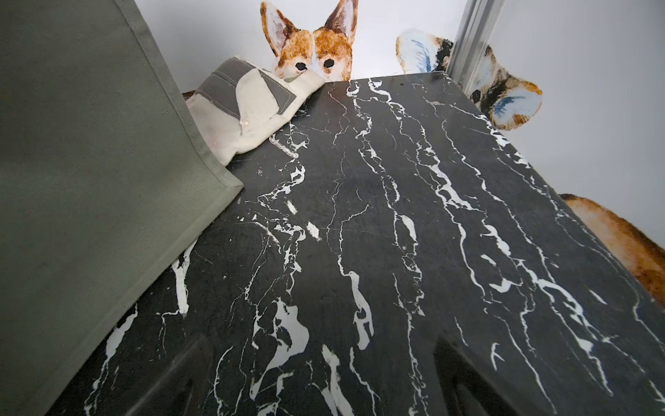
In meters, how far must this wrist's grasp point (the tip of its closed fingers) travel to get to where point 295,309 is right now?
0.08

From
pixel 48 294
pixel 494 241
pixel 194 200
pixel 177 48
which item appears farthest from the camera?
pixel 177 48

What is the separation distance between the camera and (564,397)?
132mm

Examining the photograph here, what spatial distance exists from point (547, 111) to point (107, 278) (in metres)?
0.47

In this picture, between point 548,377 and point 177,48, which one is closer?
point 548,377

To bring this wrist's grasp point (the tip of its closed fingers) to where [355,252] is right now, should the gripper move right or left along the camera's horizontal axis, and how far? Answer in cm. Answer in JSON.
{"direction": "right", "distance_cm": 2.6}

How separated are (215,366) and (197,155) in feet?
0.55

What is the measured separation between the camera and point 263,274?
0.19m

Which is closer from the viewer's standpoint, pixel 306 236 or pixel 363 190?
pixel 306 236

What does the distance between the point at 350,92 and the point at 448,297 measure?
0.996ft

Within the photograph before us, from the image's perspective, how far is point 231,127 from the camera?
291mm

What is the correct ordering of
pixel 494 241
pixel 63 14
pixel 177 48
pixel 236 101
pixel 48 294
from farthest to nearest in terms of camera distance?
1. pixel 177 48
2. pixel 236 101
3. pixel 494 241
4. pixel 48 294
5. pixel 63 14

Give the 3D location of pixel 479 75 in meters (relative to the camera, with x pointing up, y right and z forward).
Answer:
(0.206, 0.255, 0.378)

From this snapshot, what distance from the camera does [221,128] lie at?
0.29 metres

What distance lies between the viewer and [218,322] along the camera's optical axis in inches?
6.48

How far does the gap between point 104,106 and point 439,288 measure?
10.01 inches

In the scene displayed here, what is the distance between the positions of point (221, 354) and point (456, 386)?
137 millimetres

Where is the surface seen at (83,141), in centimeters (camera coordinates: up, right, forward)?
(4.0, -14.7, 14.2)

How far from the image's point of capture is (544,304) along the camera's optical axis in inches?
6.38

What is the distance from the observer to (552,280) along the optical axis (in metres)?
0.17

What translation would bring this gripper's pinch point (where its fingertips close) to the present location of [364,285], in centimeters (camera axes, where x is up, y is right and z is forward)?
(-0.2, 3.1, 8.1)

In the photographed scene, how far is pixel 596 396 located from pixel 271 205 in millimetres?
250

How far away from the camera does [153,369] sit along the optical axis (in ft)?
0.49

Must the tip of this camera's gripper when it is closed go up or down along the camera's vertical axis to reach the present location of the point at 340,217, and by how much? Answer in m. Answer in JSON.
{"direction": "up", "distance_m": 0.045}

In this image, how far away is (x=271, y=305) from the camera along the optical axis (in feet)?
0.56

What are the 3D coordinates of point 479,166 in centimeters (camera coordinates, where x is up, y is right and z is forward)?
(4.5, 16.9, 25.0)

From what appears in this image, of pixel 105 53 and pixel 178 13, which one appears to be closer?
pixel 105 53
